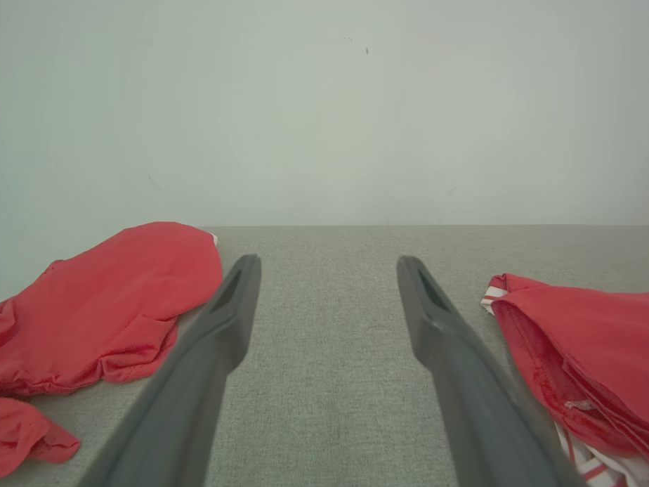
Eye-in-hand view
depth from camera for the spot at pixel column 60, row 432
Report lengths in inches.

8.0

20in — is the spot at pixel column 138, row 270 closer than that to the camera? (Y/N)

Y.

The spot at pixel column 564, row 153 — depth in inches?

25.9

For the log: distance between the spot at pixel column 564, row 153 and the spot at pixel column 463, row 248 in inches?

16.2

